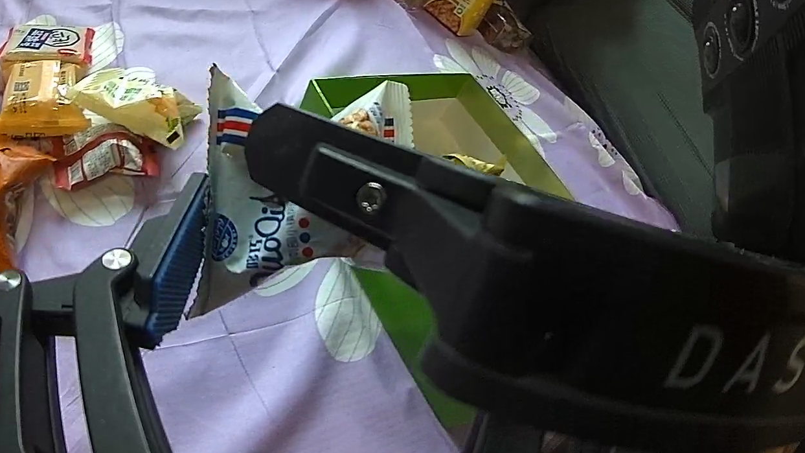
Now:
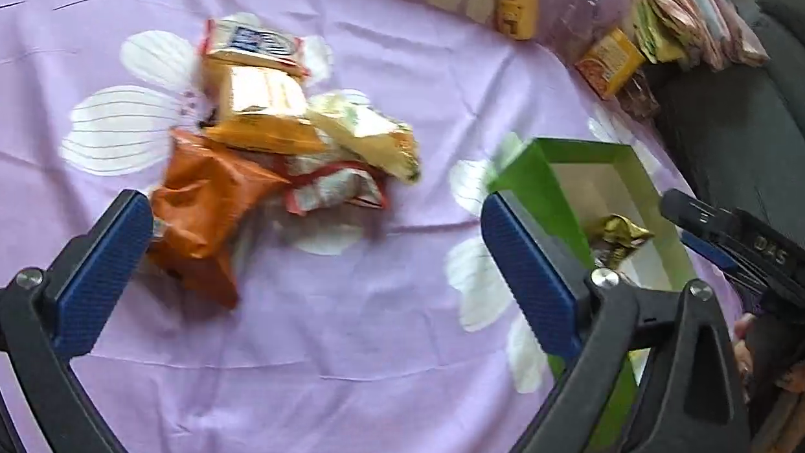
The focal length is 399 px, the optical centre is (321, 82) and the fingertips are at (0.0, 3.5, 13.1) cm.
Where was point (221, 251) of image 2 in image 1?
out of view
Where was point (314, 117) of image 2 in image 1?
[74, 96]
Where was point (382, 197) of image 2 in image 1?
[146, 163]
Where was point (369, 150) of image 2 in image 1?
[130, 120]
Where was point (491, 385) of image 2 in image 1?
[297, 354]
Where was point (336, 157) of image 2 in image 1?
[103, 131]
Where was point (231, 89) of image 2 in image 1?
[12, 84]
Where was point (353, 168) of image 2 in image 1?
[116, 138]
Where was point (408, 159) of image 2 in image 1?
[168, 122]
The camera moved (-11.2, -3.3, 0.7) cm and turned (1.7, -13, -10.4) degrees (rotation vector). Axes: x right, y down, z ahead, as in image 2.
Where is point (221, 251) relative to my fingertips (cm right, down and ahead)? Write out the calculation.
Same point in image 1: out of view, so can't triangulate
Depth ≈ 19.2 cm
Right of the camera ≈ -5.2 cm
Down from the camera ≈ 8.9 cm
Offset = (right, down, depth) − fingertips = (-5.2, 8.9, 19.2) − (0.0, 3.5, 13.1) = (-5.2, 5.4, 6.1) cm
If I closed now, would that point be between the fingertips? no
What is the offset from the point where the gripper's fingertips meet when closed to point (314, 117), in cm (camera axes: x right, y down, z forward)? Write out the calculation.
Same point in image 1: (74, 96)
Lens distortion: too large to triangulate
Depth ≈ 27.4 cm
Right of the camera = (x − centre x) × depth / focal length = (314 − 321) × 27.4 / 399 = -0.5 cm
Down from the camera = (y − centre y) × depth / focal length = (117 − 82) × 27.4 / 399 = 2.4 cm
Offset = (right, down, depth) − fingertips = (-0.5, 2.4, 27.4) − (0.0, 3.5, 13.1) = (-0.5, -1.1, 14.3) cm
If I closed now, would that point be between the fingertips? no
